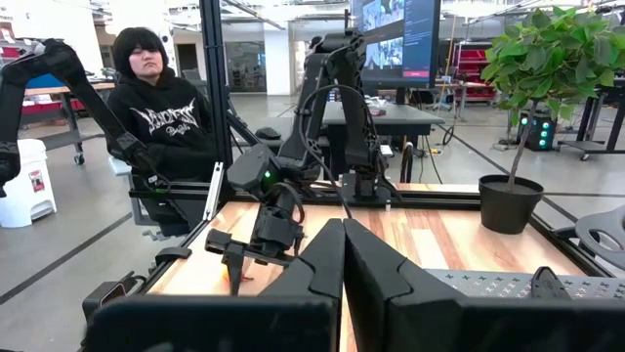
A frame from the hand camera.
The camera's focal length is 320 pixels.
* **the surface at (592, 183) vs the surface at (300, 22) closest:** the surface at (592, 183)
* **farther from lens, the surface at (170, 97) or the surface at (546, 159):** the surface at (546, 159)
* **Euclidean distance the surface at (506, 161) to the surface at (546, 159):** 0.62 m
